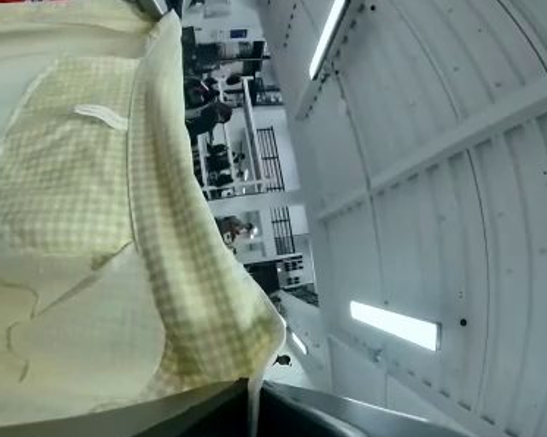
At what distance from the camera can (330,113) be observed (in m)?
3.14

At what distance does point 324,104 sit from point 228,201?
6.901ft

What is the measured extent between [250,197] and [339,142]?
1608mm

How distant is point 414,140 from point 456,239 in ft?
2.95

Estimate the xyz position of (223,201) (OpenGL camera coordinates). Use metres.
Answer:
(-0.812, 0.292, -3.650)

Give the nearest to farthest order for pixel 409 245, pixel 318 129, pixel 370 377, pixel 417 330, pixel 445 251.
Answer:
pixel 417 330, pixel 445 251, pixel 409 245, pixel 370 377, pixel 318 129

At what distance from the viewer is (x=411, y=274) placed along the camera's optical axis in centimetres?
189.1

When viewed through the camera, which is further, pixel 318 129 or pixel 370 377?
pixel 318 129

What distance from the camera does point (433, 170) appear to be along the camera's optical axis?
1627 mm

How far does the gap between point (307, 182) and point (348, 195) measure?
1341 millimetres

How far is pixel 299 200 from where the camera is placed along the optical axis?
3.86 meters

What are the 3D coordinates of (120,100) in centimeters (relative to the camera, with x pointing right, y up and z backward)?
(-14.3, 12.4, -18.7)

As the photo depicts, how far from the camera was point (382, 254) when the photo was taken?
2.34 meters

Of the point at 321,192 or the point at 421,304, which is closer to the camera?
the point at 421,304

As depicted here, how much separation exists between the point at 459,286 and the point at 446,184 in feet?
2.54

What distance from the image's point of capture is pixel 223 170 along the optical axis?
10.651 feet

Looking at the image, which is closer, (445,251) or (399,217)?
(445,251)

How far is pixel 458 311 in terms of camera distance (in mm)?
1348

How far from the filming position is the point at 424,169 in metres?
1.70

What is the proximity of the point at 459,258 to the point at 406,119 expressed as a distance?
1240mm

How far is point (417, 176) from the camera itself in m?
1.80

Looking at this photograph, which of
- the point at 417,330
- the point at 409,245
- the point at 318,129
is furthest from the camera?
the point at 318,129

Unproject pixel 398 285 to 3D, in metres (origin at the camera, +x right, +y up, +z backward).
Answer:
(1.299, -0.630, -2.070)
